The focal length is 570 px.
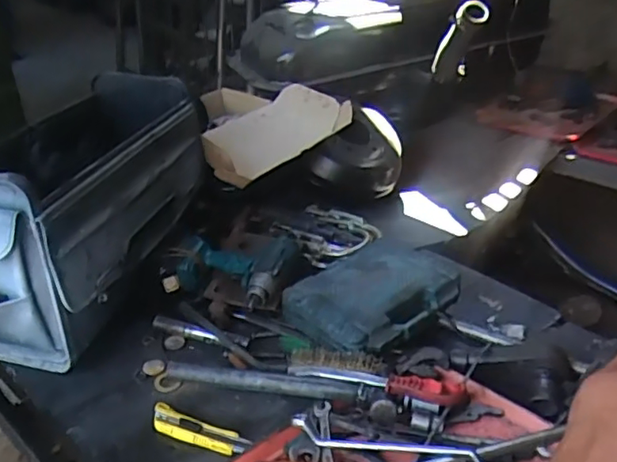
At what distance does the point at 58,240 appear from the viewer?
0.728 metres

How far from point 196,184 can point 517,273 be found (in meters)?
1.025

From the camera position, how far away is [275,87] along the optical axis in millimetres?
1310

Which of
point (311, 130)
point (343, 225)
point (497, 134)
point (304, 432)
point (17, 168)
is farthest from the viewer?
point (497, 134)

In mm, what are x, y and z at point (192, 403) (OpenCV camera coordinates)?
(-158, 237, 778)

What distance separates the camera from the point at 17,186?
672mm

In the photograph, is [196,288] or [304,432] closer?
[304,432]

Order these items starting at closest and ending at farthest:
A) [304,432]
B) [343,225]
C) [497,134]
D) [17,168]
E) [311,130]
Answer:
[304,432] → [17,168] → [343,225] → [311,130] → [497,134]

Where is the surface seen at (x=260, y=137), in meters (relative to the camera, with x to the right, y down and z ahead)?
(-0.103, -0.199, 1.214)

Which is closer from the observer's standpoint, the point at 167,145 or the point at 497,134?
the point at 167,145

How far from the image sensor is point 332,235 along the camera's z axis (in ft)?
3.523

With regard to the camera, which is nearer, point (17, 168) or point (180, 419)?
point (180, 419)

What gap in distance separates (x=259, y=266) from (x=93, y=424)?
13.37 inches

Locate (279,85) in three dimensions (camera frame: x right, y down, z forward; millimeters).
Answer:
(-67, -334, 1311)

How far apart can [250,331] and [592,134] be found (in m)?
1.123

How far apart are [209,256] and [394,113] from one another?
2.526 ft

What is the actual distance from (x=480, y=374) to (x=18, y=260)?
0.632 m

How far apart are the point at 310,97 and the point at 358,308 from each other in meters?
0.554

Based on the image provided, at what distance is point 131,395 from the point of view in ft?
2.595

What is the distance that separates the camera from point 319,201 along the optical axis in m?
1.227

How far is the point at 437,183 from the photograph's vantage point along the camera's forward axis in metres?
1.507

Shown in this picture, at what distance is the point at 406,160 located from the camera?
4.862 ft

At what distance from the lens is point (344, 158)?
121.3cm
